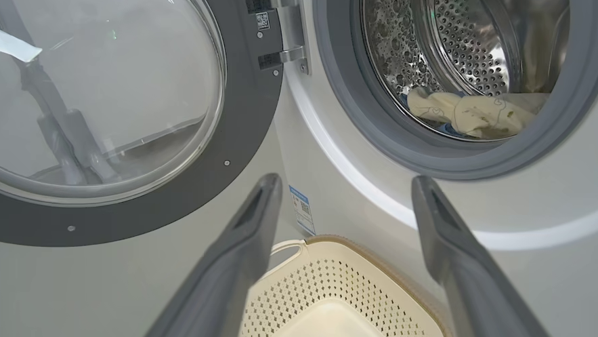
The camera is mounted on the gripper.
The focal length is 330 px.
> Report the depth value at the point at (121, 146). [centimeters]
It's about 36.2 cm away.
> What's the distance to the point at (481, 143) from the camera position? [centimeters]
Roughly 34.5 cm.
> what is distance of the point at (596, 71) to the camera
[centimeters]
Somewhere near 20.3 cm.
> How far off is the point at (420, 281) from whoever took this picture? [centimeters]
Estimated at 44.8 cm.
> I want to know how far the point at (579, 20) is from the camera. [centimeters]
Depth: 19.5 cm.
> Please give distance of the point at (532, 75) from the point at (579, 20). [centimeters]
Around 38.1 cm.
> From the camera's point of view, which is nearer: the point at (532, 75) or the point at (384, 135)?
The point at (384, 135), by the look of it.
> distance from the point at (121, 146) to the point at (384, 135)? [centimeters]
About 29.2 cm, straight-line.
